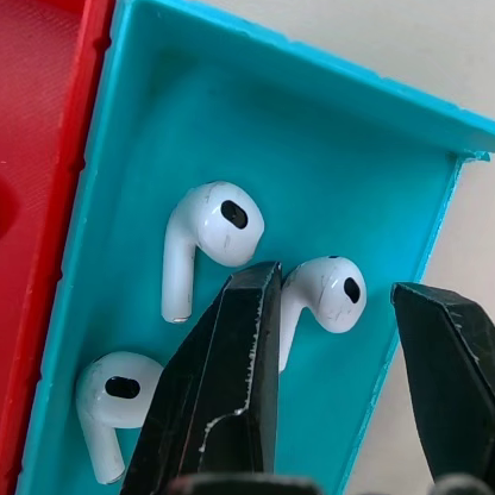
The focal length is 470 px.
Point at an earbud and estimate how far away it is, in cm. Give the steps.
Pixel: (117, 384)
Edges: (90, 459), (127, 352)
Size in pixels = sqrt((127 - 90)**2 + (459 - 352)**2) = 113 px
Physical size ~ 2.2 cm
Depth = focal length * physical size / size in pixels = 470 * 2.2 / 113 = 9.2 cm
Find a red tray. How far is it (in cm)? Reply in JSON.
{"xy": [19, 45], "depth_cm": 8.1}
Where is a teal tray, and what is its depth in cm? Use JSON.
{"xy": [348, 157], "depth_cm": 10.0}
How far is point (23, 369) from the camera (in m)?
0.069
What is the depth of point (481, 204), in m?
0.113
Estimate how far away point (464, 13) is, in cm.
10.2
